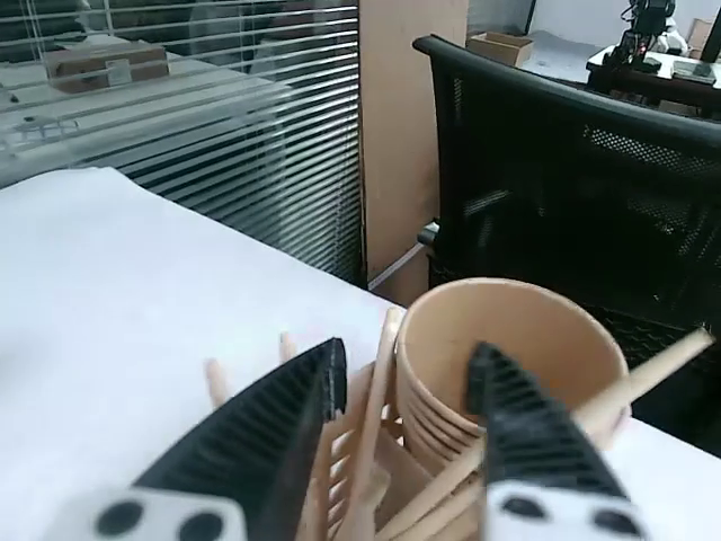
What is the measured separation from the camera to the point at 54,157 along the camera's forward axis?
0.722 metres

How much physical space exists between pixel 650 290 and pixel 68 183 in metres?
0.715

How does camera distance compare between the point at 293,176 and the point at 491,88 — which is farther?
the point at 293,176

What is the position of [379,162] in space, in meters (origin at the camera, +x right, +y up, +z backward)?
(0.015, 0.256, -1.202)

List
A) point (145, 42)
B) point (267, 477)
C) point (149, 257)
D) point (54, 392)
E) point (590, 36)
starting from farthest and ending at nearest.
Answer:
point (590, 36) > point (145, 42) > point (149, 257) > point (54, 392) > point (267, 477)

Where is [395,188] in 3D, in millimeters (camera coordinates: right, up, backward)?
(60, 212, -1306)

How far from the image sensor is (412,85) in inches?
47.07

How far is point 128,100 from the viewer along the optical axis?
2.539 ft

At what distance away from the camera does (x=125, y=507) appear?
0.073 meters

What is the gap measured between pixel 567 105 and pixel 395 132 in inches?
29.80

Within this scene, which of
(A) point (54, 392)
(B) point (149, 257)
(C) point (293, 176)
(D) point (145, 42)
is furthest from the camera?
(C) point (293, 176)

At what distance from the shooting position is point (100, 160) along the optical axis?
77.6 cm

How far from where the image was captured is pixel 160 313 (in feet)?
1.443

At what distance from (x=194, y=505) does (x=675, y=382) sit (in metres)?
0.745

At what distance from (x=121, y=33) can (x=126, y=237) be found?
38.1 cm

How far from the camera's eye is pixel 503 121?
0.578 meters

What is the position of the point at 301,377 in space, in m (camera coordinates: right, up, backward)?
(-0.016, -0.024, -0.115)

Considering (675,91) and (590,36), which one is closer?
(675,91)

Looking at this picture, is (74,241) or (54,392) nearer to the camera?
(54,392)

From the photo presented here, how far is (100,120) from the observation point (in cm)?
75.5

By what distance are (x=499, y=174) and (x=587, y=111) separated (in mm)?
193

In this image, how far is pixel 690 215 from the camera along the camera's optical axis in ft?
1.784

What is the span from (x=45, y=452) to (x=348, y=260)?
44.08 inches
